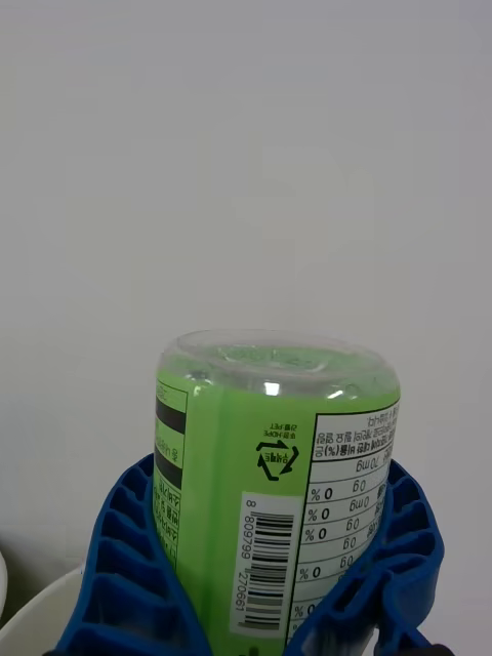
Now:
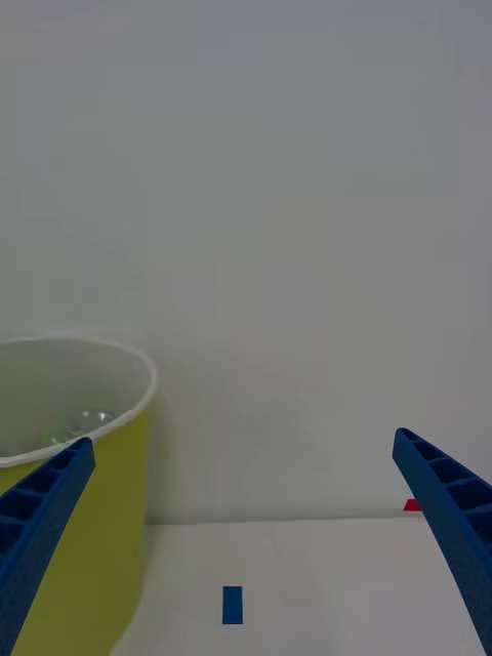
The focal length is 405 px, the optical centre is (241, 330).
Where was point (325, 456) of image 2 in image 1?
out of view
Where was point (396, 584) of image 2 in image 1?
out of view
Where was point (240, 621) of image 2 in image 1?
out of view
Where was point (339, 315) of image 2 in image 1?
out of view
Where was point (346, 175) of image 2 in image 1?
out of view
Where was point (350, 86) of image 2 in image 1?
out of view
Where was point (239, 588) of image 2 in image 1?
out of view
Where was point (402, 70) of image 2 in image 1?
out of view
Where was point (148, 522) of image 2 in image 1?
out of view
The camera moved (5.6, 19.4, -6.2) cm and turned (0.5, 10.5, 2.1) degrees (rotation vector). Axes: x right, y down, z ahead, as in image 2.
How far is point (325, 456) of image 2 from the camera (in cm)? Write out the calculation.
In image 1: out of view, so can't triangulate
Depth by eye ~ 45.3 cm
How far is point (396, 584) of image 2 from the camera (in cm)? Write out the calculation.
In image 1: out of view, so can't triangulate
Depth by eye ~ 40.6 cm
